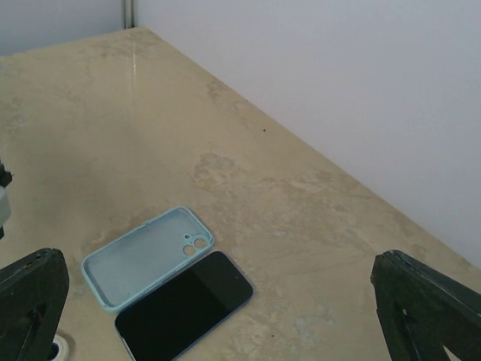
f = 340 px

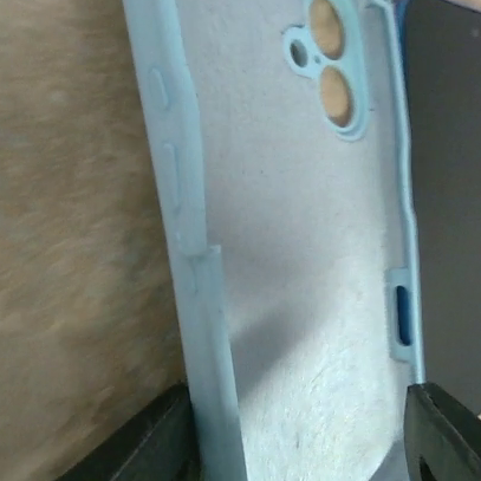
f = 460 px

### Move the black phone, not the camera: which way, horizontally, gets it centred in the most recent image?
Left

